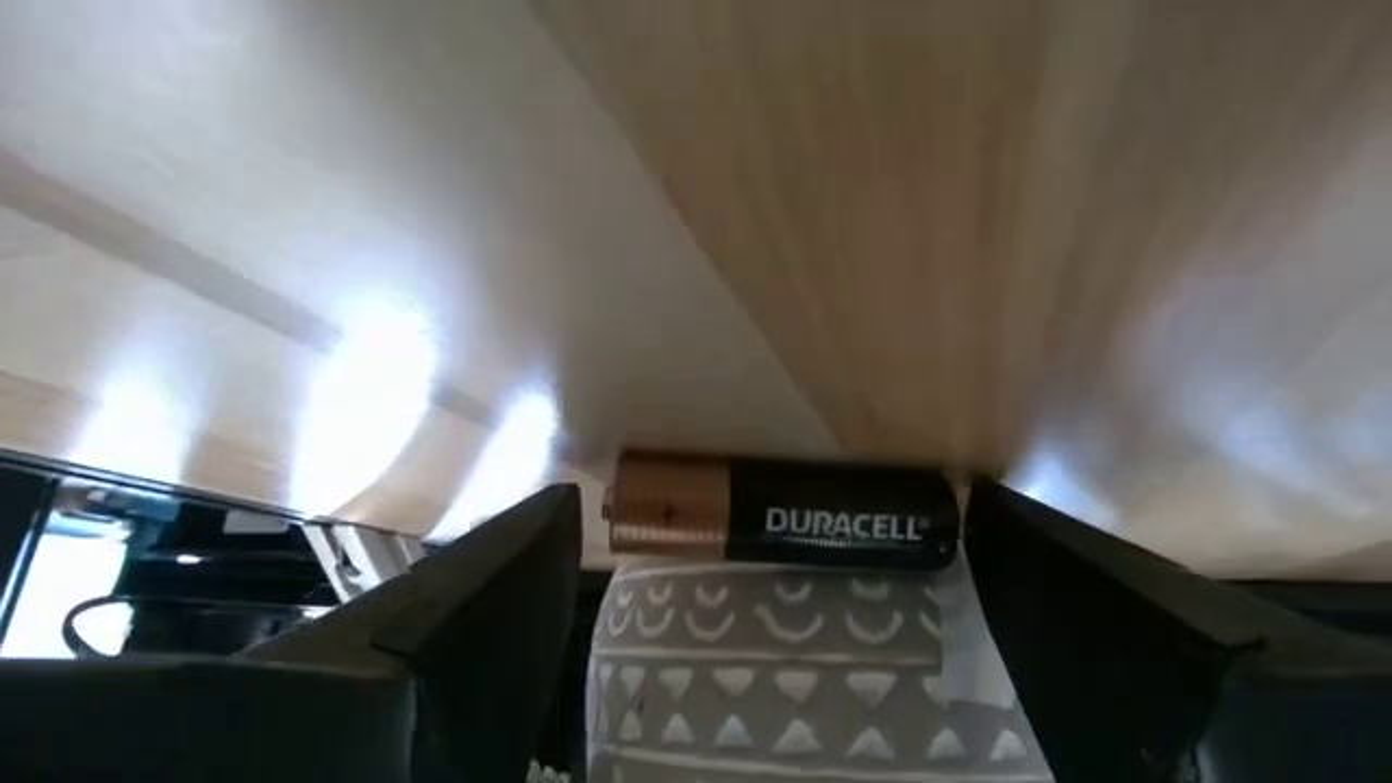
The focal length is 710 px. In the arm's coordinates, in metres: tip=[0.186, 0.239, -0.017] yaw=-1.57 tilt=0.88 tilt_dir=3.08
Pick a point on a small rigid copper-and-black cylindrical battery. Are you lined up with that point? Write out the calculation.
Small rigid copper-and-black cylindrical battery: at (784, 523)
Where the gripper would land if it went straight down: (774, 519)
Gap right in the image: about 0.000 m
Gap up in the image: about 0.009 m
Image right, in the arm's axes = (cos(yaw), sin(yaw)) = (cos(-1.57), sin(-1.57)) = (0.001, -1.000)
Image up, in the arm's axes = (-sin(yaw), cos(yaw)) = (1.000, 0.001)
Move = gap right * image right + gap up * image up = 0.000 * (0.001, -1.000) + 0.009 * (1.000, 0.001) = (0.009, 0.000) m
Goal = tip + move = (0.186, 0.239) + (0.009, 0.000) = (0.195, 0.239) m
Distance to move = sqrt(0.009^2 + 0.000^2) = 0.009 m
Lined up (within 0.02 m)? 0.009 < 0.02, so yes
